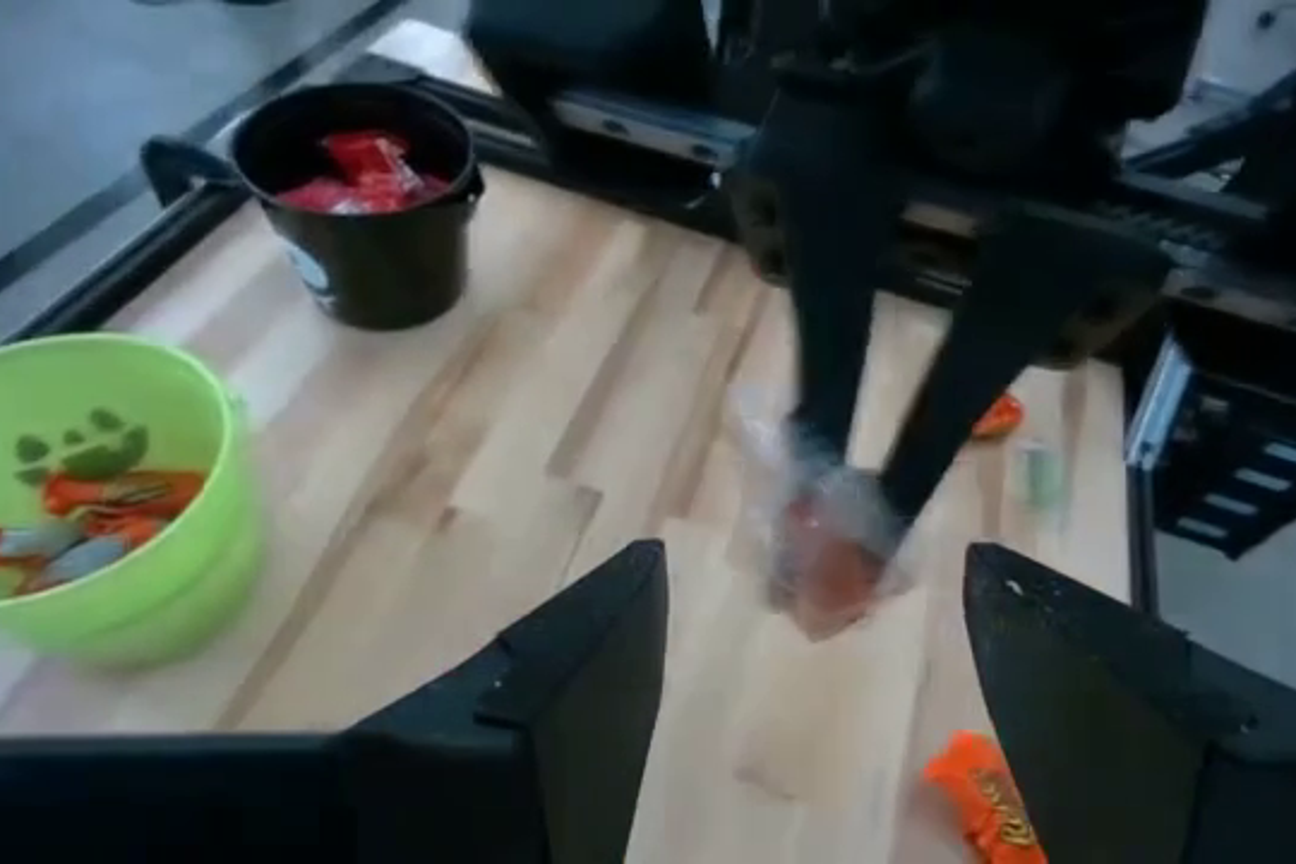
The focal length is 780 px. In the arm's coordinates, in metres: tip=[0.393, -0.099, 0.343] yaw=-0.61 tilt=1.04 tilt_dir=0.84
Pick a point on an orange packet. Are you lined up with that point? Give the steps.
Orange packet: pixel (968, 771)
Spot straight below the gripper: below the picture
Error right in the picture ≈ 0.178 m
Error up in the picture ≈ 0.071 m
Picture right, in the arm's axes = (cos(yaw), sin(yaw)) = (cos(-0.61), sin(-0.61)) = (0.820, -0.573)
Picture up, in the arm's axes = (-sin(yaw), cos(yaw)) = (0.573, 0.820)
Move = error right × picture right + error up × picture up = 0.178 × (0.820, -0.573) + 0.071 × (0.573, 0.820) = (0.187, -0.044) m
Goal = tip + move = (0.393, -0.099) + (0.187, -0.044) = (0.580, -0.143) m
Length of the move = √(0.187² + (-0.044)²) = 0.192 m
Lined up (within 0.02 m)? 0.192 ≥ 0.02, so no
